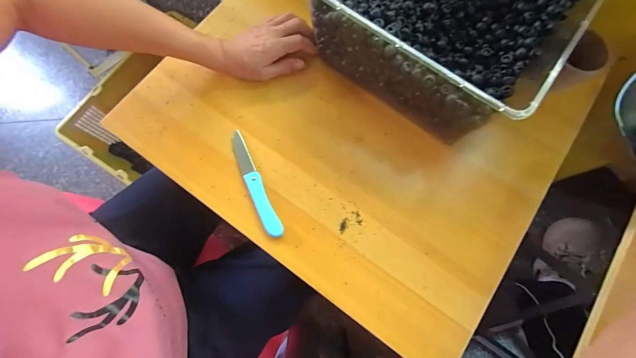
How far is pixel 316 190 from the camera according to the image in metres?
0.41

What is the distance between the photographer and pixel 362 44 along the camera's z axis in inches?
13.92

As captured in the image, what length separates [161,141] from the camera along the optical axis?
0.43 meters

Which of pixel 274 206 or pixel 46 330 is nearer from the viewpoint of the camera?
pixel 46 330

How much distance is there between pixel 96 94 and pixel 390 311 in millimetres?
906

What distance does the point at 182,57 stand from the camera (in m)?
0.40

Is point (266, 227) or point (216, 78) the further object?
point (216, 78)

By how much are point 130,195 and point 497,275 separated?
580 mm

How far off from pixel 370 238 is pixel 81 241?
31.1 centimetres

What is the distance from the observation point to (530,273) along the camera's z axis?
821 millimetres

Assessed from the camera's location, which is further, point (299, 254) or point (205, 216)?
point (205, 216)

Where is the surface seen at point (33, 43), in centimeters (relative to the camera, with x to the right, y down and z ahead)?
(-103.3, -49.1, 103.3)

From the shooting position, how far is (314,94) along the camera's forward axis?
1.471ft

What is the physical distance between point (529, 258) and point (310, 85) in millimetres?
848

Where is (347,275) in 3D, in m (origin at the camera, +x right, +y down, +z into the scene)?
(0.040, 0.128, 0.378)

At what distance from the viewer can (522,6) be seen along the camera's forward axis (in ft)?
1.25

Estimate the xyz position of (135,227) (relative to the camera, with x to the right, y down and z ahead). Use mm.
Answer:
(-308, 83, 481)

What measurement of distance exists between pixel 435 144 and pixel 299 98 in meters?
0.22

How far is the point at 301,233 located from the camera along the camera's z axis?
0.39 metres

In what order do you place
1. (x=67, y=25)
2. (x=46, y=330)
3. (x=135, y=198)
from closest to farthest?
(x=46, y=330)
(x=67, y=25)
(x=135, y=198)

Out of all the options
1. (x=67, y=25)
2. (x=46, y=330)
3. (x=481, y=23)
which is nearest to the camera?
(x=46, y=330)

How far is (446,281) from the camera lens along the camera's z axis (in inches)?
14.73

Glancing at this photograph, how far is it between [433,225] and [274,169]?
0.780 ft
